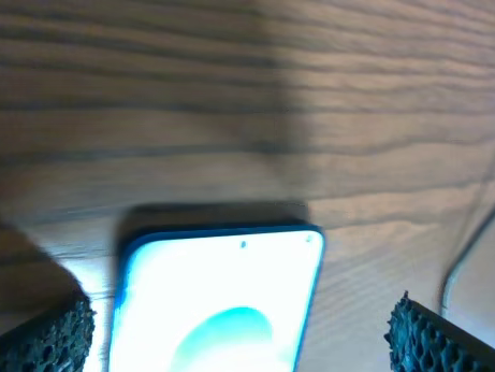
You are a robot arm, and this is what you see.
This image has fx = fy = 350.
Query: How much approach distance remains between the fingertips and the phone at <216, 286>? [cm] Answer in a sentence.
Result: In the pointing direction, the distance still to close between the jaws and the phone at <216, 286> is 1.5 centimetres.
